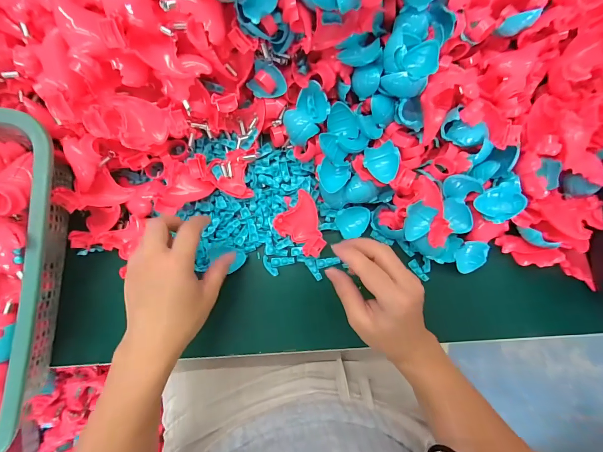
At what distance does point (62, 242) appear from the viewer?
0.375m

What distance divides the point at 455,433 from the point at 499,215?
23.3cm

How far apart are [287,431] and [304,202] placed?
25.8 centimetres

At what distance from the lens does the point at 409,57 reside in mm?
326

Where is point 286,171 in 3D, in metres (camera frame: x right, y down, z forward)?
(-0.019, -0.070, 0.396)

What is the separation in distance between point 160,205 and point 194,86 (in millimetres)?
136

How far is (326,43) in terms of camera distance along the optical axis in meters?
0.320

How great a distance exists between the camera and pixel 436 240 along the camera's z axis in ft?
1.130

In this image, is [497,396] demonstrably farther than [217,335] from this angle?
Yes

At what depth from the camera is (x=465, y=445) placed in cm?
29.9

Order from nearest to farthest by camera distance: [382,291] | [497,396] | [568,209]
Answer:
[382,291] < [568,209] < [497,396]

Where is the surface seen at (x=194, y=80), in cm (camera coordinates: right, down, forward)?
(-11.4, -15.6, 33.2)

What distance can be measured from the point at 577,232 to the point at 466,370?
833 mm

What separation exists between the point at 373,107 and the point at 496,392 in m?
1.087

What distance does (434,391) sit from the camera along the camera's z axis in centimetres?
31.5

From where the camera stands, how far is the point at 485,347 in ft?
3.379

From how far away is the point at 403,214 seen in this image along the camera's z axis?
33.6 centimetres

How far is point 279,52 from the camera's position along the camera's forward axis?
339 millimetres

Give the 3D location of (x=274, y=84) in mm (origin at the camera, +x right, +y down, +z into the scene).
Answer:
(-31, -162, 355)

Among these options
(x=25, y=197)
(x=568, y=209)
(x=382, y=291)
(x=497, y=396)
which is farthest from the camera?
(x=497, y=396)

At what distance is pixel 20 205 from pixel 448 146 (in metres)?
0.459

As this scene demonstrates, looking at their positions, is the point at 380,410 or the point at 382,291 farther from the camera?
the point at 380,410
